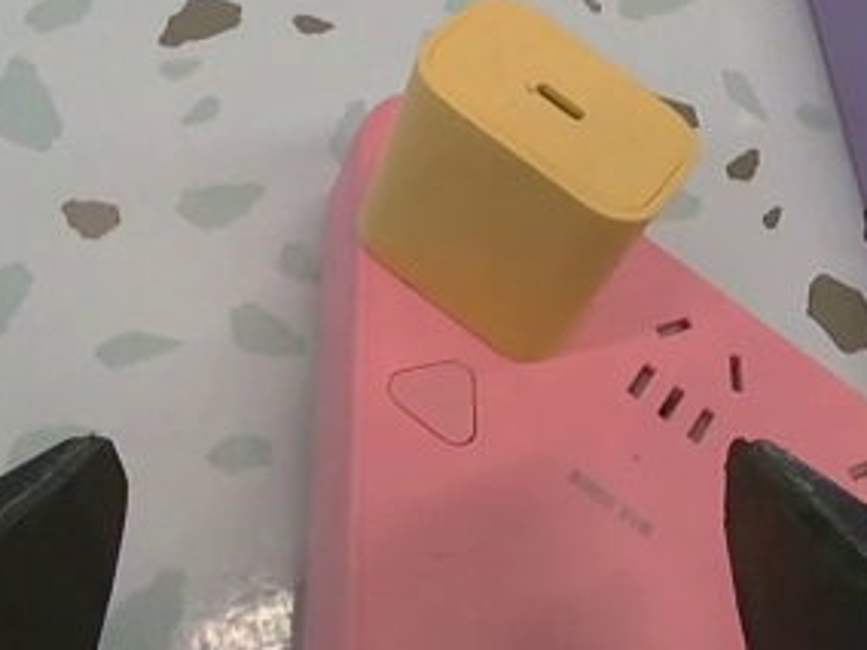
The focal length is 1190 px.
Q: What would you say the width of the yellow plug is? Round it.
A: 0.04 metres wide.
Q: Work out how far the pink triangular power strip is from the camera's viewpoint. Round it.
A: I'd estimate 0.18 metres.
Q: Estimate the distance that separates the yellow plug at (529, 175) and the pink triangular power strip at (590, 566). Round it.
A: Straight line: 0.06 metres.
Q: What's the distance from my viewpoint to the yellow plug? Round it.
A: I'd estimate 0.17 metres.
